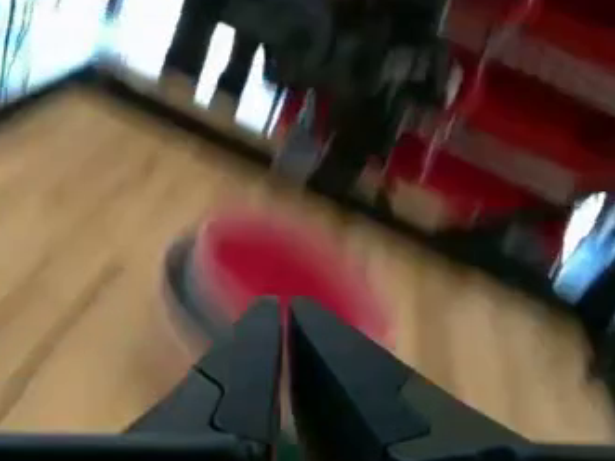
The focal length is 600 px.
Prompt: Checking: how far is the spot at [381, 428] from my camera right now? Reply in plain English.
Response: From the viewpoint of this photo, the spot at [381, 428] is 6.2 cm away.

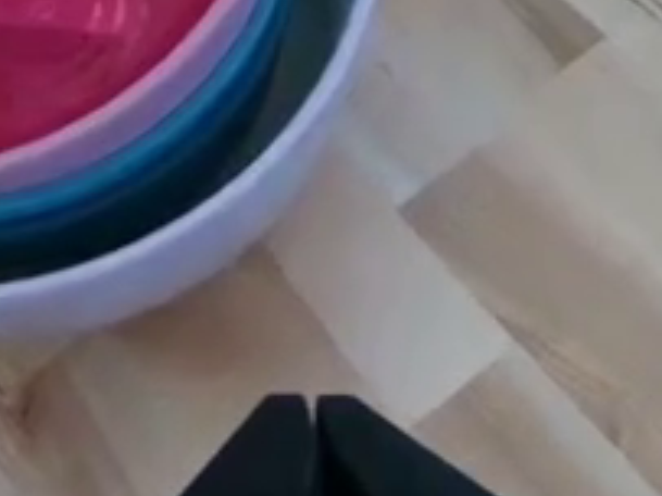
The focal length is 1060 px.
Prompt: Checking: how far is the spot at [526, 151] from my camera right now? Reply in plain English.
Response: From the viewpoint of this photo, the spot at [526, 151] is 32.1 cm away.

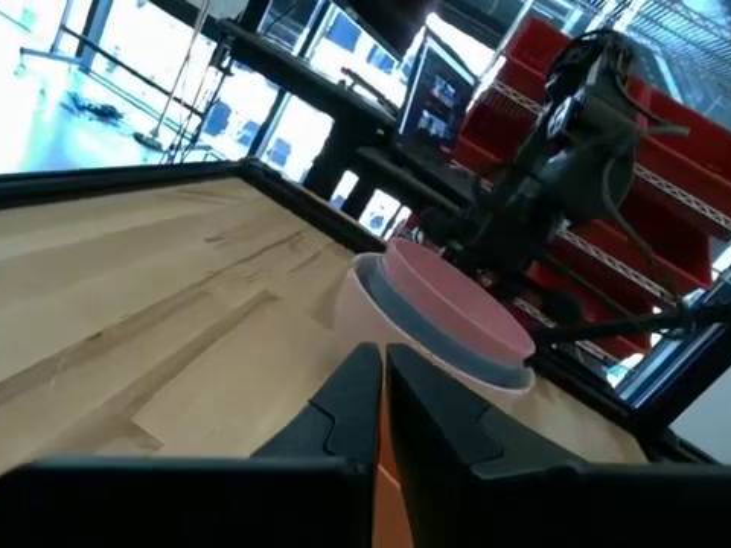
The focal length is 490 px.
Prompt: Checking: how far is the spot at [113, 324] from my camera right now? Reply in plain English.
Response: From the viewpoint of this photo, the spot at [113, 324] is 34.2 cm away.

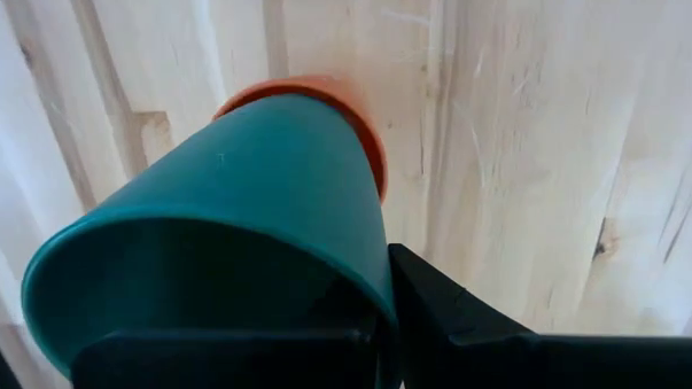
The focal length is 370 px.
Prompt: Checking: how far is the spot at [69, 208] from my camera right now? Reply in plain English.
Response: From the viewpoint of this photo, the spot at [69, 208] is 30.1 cm away.

